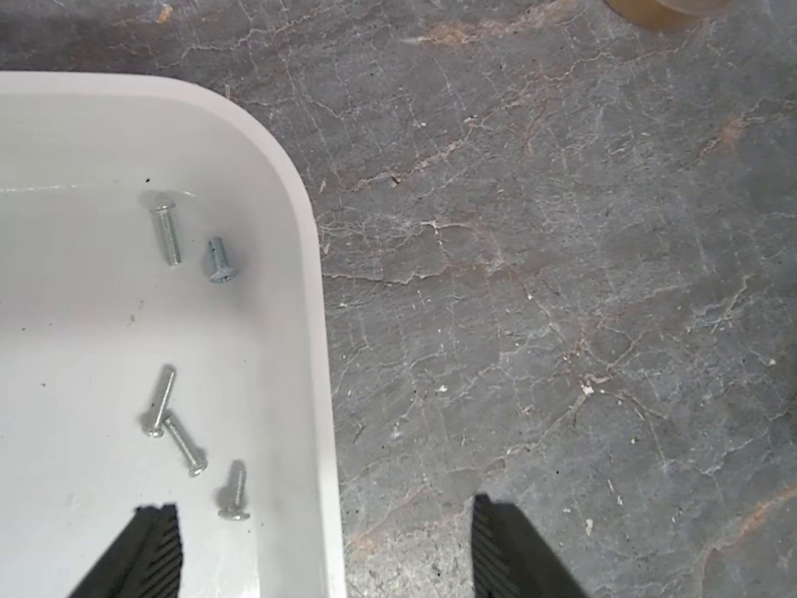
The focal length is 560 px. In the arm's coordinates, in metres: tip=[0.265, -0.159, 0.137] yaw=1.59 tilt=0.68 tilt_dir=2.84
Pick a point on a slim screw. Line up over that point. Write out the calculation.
Slim screw: pixel (235, 513)
Going straight down, the gripper lands at: (237, 426)
Offset right in the picture ≈ -0.001 m
Offset up in the picture ≈ -0.028 m
Picture right, in the arm's axes = (cos(yaw), sin(yaw)) = (cos(1.59), sin(1.59)) = (-0.019, 1.000)
Picture up, in the arm's axes = (-sin(yaw), cos(yaw)) = (-1.000, -0.019)
Move = offset right · picture right + offset up · picture up = -0.001 · (-0.019, 1.000) + (-0.028) · (-1.000, -0.019) = (0.028, 0.000) m
Target = tip + move = (0.265, -0.159) + (0.028, 0.000) = (0.293, -0.159) m
Length of the move = √(0.028² + 0.000²) = 0.028 m
Lined up already (within 0.02 m)? 0.028 ≥ 0.02, so no
